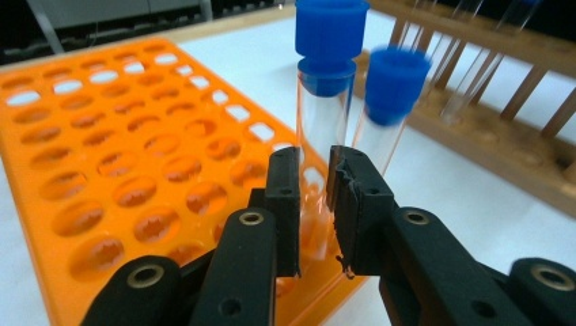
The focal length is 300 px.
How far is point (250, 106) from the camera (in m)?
0.180
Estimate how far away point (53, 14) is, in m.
1.279
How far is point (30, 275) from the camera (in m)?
0.149
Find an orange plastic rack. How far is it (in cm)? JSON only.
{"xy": [139, 144], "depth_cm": 15.1}
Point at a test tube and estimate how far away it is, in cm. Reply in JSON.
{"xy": [398, 68], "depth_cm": 7.8}
